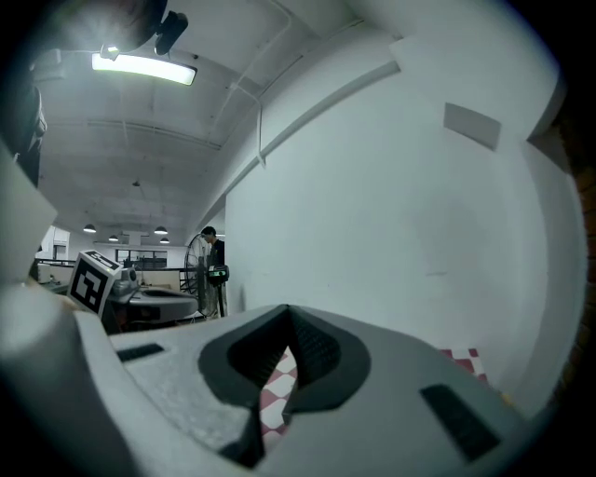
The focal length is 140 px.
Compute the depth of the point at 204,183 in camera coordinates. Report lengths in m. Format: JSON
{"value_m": 2.49}
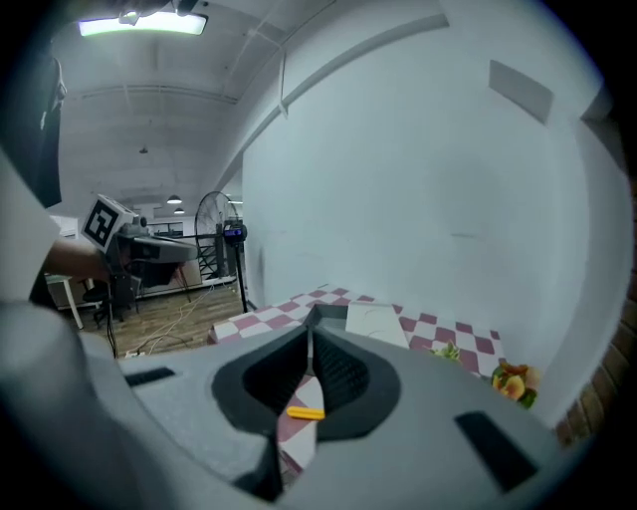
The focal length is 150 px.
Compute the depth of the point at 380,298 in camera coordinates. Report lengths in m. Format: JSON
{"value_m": 0.62}
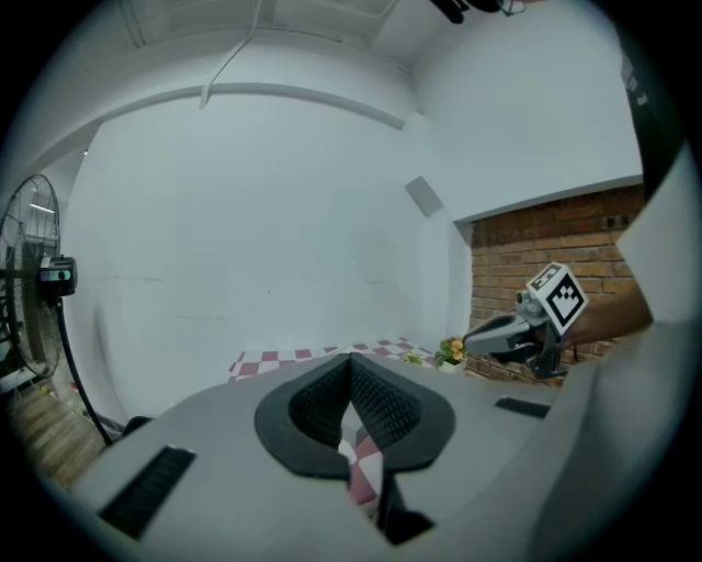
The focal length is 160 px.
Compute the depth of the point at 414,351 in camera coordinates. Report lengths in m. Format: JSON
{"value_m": 0.69}
